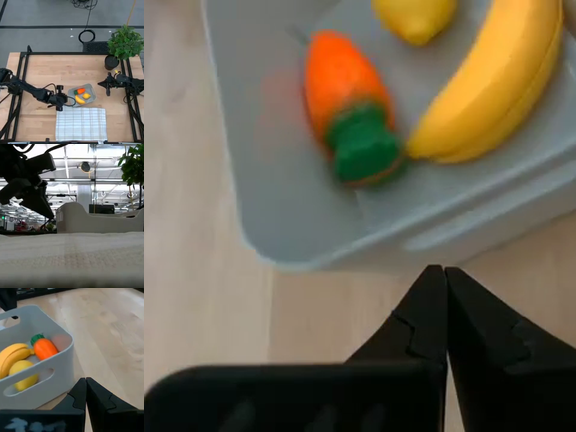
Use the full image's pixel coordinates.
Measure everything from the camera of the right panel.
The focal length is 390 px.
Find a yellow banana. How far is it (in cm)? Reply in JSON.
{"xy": [497, 83], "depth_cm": 15.1}
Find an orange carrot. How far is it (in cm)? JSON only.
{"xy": [344, 88], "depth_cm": 17.2}
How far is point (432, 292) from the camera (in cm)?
8.8
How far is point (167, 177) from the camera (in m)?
0.26
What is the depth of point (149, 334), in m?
0.23
